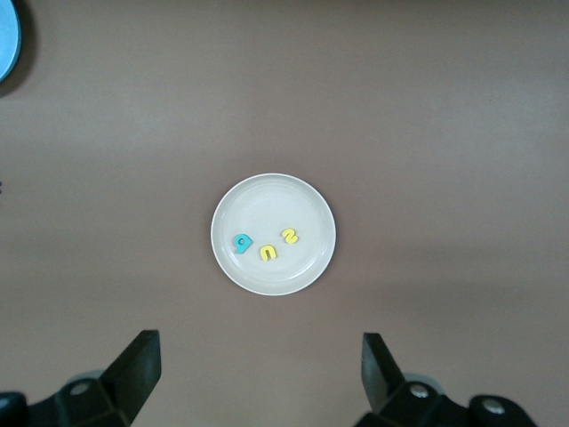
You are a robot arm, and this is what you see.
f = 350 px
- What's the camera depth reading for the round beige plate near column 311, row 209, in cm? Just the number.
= 55.3
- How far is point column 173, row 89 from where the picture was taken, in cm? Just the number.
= 54.1
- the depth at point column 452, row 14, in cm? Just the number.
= 51.5
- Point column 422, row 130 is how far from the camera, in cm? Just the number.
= 53.9
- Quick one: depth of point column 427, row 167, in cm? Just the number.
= 54.7
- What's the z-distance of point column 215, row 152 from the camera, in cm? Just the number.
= 55.3
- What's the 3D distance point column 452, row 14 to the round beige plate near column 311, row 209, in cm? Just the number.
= 36.4
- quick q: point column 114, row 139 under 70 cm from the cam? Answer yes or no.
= Yes.
